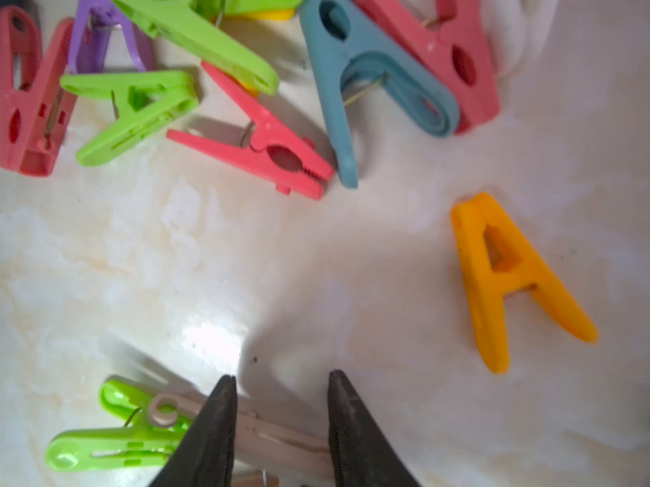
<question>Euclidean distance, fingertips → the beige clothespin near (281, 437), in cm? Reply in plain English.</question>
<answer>From the end effector fingertips to the beige clothespin near (281, 437) it is 1.6 cm.</answer>
